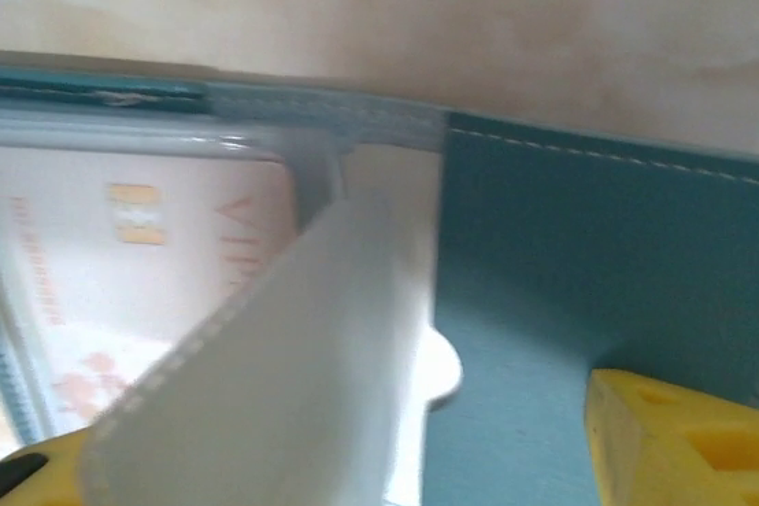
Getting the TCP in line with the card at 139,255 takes 6cm left and 2cm up.
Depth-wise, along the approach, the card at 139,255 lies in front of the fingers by 2cm.
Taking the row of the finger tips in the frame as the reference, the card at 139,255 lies above it.
